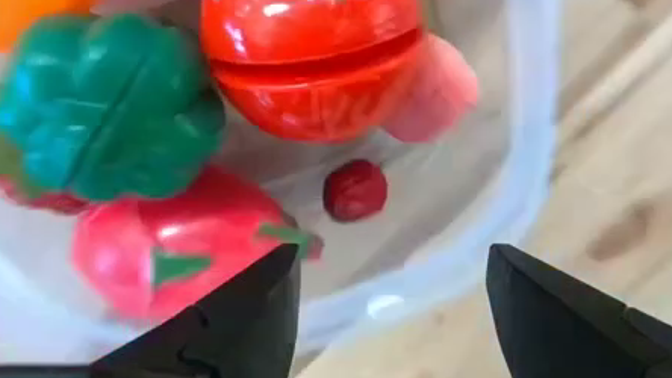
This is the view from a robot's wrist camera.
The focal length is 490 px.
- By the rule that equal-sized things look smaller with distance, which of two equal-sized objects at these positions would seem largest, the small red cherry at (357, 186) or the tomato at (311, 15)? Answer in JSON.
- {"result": "the tomato"}
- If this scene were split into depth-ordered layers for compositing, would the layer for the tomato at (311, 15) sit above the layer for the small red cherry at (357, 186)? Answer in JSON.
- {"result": "yes"}
